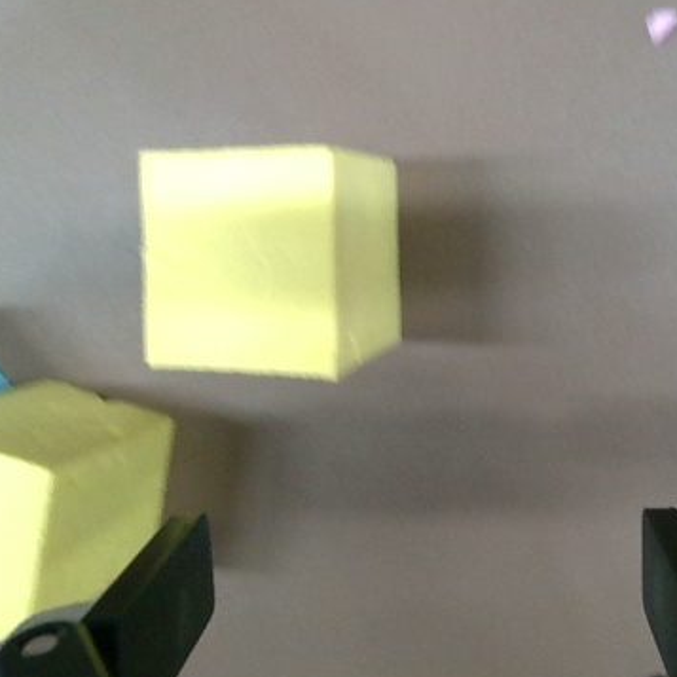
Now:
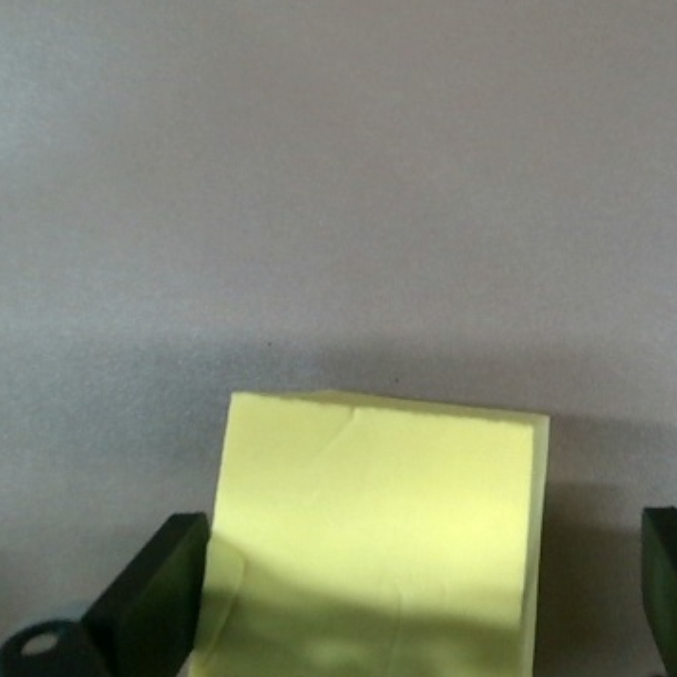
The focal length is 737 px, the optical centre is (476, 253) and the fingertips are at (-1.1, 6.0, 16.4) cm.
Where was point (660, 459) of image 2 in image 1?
[487, 184]
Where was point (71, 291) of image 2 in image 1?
[48, 121]
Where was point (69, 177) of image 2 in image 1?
[23, 27]
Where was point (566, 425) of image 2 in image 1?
[410, 165]
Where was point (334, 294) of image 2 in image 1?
[228, 93]
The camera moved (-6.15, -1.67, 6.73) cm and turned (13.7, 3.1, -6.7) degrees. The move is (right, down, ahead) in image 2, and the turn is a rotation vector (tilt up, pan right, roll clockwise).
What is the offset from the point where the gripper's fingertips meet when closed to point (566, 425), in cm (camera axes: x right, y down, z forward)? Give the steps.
Match in image 1: (410, 165)
Lens distortion: small
Corrected for the turn = (410, 165) rotated by (-13.7, -3.1, 6.7) degrees = (370, 332)
Disparity in x = 370 - 566 = -196 px
Pixels from centre = 370 - 476 = -106 px
Depth = (focal length * move right - pixels from centre * move ahead) / disparity = (737 * (-6.15) - (-106) * 6.73) / (-196) = (-4532.55 - (-713.38)) / (-196) = -3819.17 / (-196) = 19.5 cm
Right of the camera = (x - centre x) * depth / focal length = (566 - 476) * 19.5 / 737 = 2.4 cm
Down from the camera = (y - centre y) * depth / focal length = (425 - 253) * 19.5 / 737 = 4.6 cm
Offset = (right, down, depth) - fingertips = (2.4, 4.6, 19.5) - (-1.1, 6.0, 16.4) = (3.5, -1.4, 3.1) cm
Between the fingers? no
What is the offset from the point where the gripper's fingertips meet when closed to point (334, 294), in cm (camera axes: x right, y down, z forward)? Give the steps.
Match in image 1: (228, 93)
Lens distortion: small
Corrected for the turn = (228, 93) rotated by (-13.7, -3.1, 6.7) degrees = (200, 240)
Disparity in x = 200 - 334 = -134 px
Pixels from centre = 200 - 476 = -276 px
Depth = (focal length * move right - pixels from centre * move ahead) / disparity = (737 * (-6.15) - (-276) * 6.73) / (-134) = (-4532.55 - (-1857.48)) / (-134) = -2675.07 / (-134) = 20.0 cm
Right of the camera = (x - centre x) * depth / focal length = (334 - 476) * 20.0 / 737 = -3.9 cm
Down from the camera = (y - centre y) * depth / focal length = (294 - 253) * 20.0 / 737 = 1.1 cm
Offset = (right, down, depth) - fingertips = (-3.9, 1.1, 20.0) - (-1.1, 6.0, 16.4) = (-2.8, -4.9, 3.6) cm
Between the fingers? no
